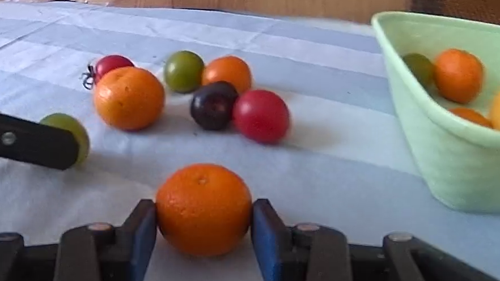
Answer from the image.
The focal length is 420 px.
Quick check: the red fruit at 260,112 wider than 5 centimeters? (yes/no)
no
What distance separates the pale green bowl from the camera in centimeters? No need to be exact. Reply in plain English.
In this image, the depth of the pale green bowl is roughly 15 centimeters.
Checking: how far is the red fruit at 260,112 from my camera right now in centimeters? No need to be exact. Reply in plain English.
In camera coordinates, the red fruit at 260,112 has a depth of 22 centimeters.
